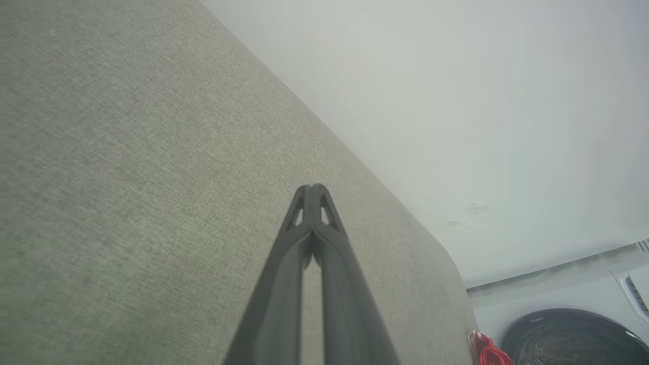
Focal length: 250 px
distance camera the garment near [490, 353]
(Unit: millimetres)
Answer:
442 mm.
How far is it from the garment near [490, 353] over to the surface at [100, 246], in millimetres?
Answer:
Looks like 608 mm.
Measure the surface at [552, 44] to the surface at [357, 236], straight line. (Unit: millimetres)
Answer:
approx 620 mm
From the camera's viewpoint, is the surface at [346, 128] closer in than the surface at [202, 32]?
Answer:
Nope
